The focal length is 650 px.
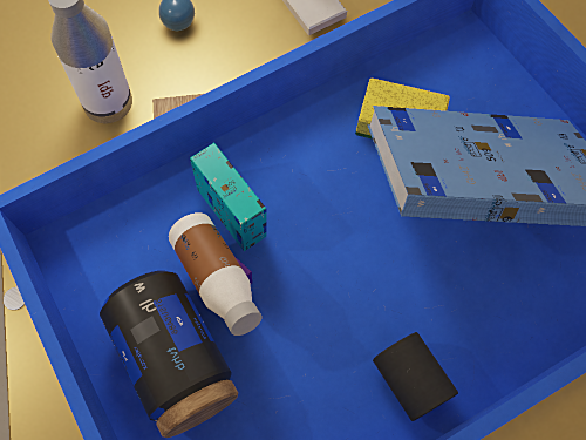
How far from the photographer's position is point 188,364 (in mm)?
539

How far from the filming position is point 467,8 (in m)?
0.785

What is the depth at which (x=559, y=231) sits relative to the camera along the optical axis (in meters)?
0.685

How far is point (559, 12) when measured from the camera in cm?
79.8

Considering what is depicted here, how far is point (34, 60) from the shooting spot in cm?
75.0

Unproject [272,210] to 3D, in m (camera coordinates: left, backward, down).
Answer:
(0.022, -0.682, -0.010)

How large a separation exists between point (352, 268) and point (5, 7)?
1.751 ft

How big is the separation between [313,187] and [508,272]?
21.1 centimetres

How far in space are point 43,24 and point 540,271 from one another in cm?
62.9

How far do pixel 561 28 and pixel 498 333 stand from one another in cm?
32.0

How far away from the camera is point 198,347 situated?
55.2 centimetres

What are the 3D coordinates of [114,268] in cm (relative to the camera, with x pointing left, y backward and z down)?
(18.3, -65.1, 4.9)

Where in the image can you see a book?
(496, 169)

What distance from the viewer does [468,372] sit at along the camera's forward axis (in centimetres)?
62.6

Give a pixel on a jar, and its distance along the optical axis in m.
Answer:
(168, 352), 0.540 m

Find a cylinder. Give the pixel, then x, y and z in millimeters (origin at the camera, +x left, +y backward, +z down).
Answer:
[415,376], at (-105, -575, 135)

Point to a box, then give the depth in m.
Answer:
(229,196), 0.606 m

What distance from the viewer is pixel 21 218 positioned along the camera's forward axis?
631 millimetres
